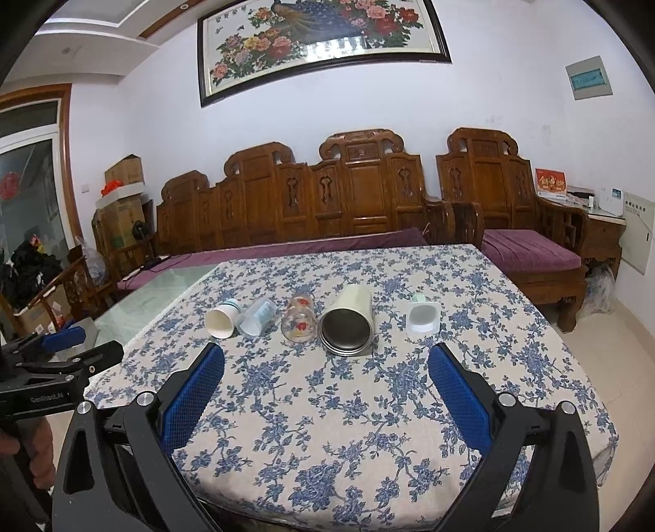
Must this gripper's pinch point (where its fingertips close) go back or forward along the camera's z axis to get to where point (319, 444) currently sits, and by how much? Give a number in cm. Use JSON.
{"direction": "forward", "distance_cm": 13.0}

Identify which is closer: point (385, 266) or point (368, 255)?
point (385, 266)

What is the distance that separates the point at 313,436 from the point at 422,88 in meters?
1.77

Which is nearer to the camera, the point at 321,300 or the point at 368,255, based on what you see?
the point at 321,300

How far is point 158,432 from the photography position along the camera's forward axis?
55 mm

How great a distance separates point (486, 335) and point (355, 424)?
0.28 m

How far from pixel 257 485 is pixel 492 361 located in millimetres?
376

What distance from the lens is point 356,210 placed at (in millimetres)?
1481

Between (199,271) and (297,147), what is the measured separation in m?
1.04

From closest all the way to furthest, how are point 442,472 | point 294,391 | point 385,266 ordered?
1. point 442,472
2. point 294,391
3. point 385,266

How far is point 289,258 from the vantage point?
3.004 feet

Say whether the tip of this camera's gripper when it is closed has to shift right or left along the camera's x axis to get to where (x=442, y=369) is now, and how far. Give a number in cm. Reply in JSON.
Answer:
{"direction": "right", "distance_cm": 5.1}

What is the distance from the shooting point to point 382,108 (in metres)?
1.29

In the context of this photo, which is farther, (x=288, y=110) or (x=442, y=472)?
(x=288, y=110)

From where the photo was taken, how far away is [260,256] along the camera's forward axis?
1.40 metres

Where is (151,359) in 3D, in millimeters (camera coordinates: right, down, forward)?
(-384, 185, 435)

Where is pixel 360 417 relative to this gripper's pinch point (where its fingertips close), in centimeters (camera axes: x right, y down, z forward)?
(4.4, 14.8, 16.1)

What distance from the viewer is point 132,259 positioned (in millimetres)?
1575

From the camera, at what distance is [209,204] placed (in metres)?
1.69

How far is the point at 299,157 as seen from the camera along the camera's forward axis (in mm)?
1512

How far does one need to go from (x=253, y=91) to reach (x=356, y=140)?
84.3cm

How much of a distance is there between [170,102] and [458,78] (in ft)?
7.32

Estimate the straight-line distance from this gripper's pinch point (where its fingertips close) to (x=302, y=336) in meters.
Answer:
0.36

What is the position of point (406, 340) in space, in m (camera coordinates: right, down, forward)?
(0.142, 0.114, 0.419)

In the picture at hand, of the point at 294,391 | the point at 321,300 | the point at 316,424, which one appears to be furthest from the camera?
the point at 321,300

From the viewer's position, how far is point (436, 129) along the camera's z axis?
126.8 centimetres

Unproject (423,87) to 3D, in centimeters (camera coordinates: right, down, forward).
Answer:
(61.8, -119.3, 117.4)
